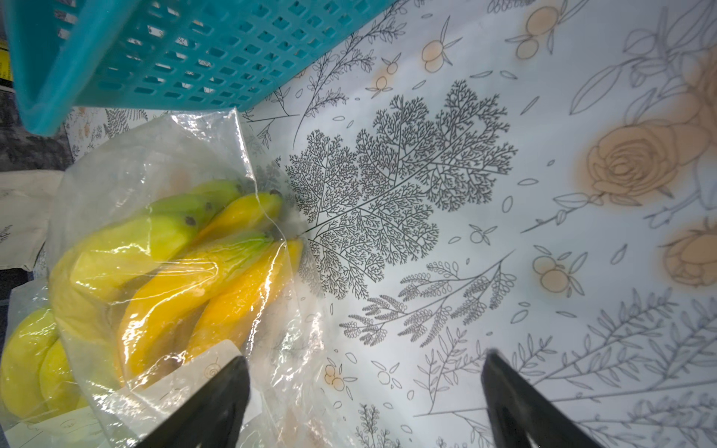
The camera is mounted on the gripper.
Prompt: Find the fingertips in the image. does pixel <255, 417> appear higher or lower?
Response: Lower.

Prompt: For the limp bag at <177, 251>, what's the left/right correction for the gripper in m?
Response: Left by 0.106 m.

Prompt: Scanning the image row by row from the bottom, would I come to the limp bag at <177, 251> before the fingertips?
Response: No.

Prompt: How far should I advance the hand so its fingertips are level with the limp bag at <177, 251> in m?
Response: Approximately 0.058 m.

